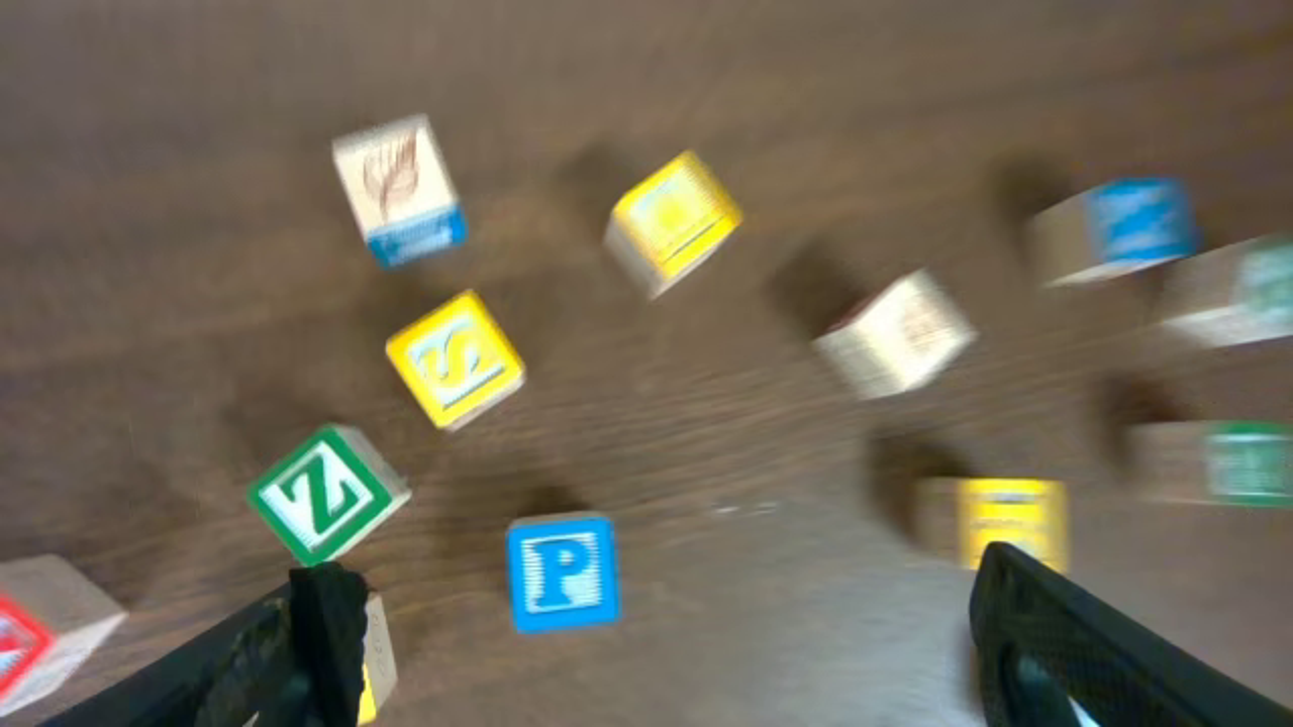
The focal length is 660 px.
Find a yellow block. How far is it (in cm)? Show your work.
Position in the image: (451, 354)
Edges: (426, 316), (487, 407)
Size in pixels = sqrt((487 - 426)**2 + (407 - 316)**2) = 110 px
Real size ~ 3.5 cm
Distance = focal length * real size / size in pixels = 660 * 3.5 / 110 = 21.0 cm
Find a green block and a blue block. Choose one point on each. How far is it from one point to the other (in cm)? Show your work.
Green block: pixel (330, 493), depth ~ 19.7 cm
Blue block: pixel (562, 572), depth ~ 20.5 cm
Gap in the image plane ~ 7.4 cm
Depth gap = 20.5 - 19.7 = 0.8 cm
Total distance = sqrt(gap in the image plane**2 + depth gap**2) = sqrt(7.4**2 + 0.8**2) = 7.4 cm
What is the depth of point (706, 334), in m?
0.27
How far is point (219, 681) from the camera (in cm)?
6.9
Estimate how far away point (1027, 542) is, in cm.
23.1
